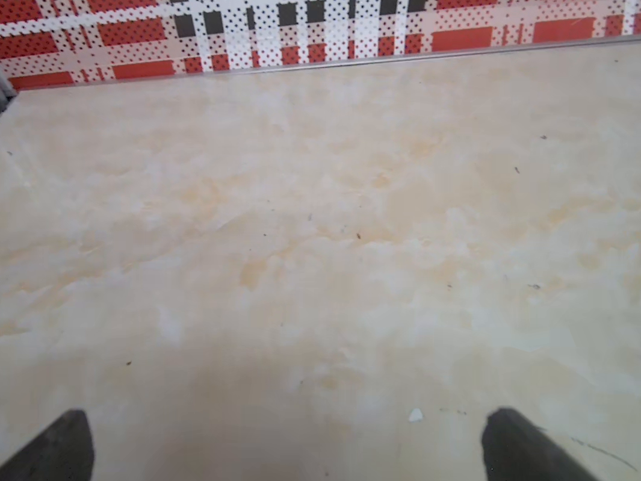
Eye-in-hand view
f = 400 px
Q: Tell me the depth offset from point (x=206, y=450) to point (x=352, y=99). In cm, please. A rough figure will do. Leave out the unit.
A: 18
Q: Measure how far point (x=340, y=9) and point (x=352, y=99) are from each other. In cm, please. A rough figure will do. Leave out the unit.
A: 13
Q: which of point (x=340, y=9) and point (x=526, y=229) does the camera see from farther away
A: point (x=340, y=9)
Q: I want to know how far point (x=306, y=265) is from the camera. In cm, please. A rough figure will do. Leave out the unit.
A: 25
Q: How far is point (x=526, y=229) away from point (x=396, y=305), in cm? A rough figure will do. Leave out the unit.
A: 10
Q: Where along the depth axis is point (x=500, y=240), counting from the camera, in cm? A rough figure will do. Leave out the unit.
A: 26
